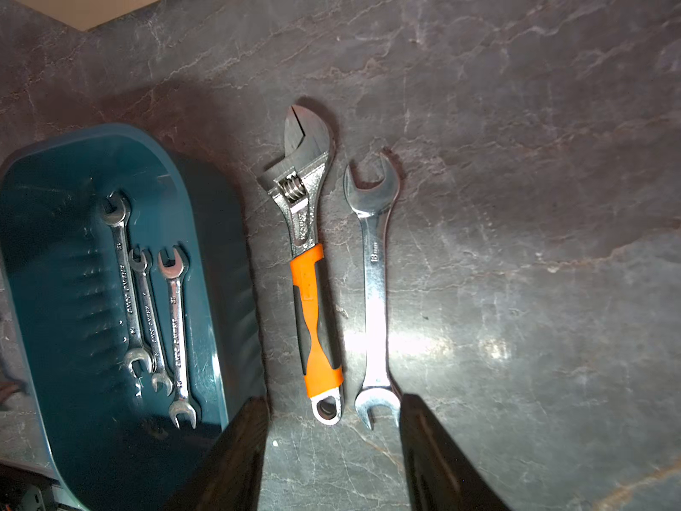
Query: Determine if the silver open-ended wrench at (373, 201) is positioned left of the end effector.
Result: No.
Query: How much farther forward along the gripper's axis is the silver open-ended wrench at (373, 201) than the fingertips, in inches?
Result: The silver open-ended wrench at (373, 201) is 4.3 inches ahead.
